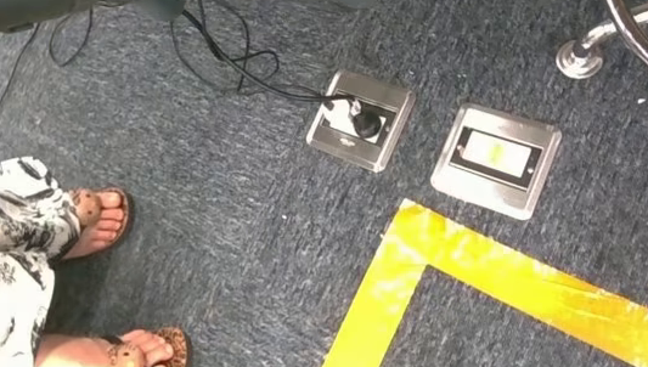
the spot at (85,303) distance from viewpoint ... 32.0 in.
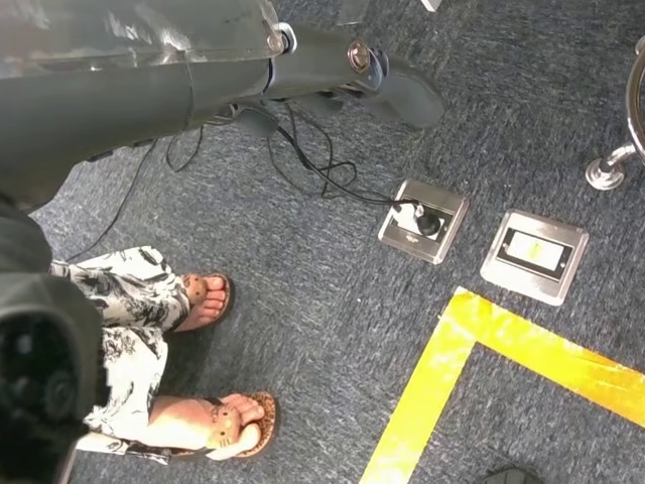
the spot at (424,134) distance from viewpoint ... 31.4 in.
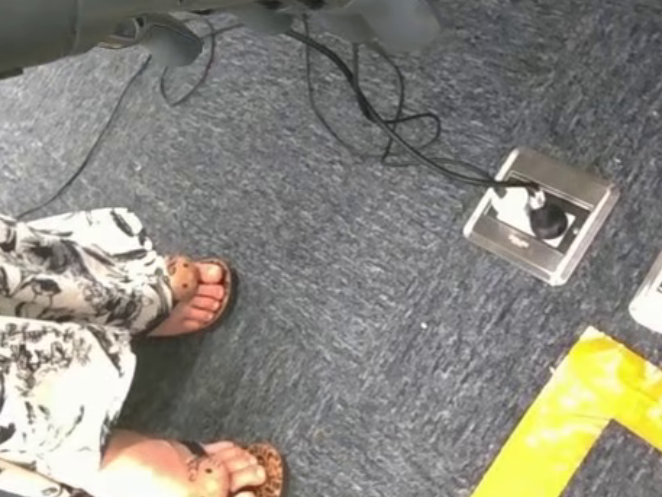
the spot at (316,110) distance from viewpoint ... 34.5 in.
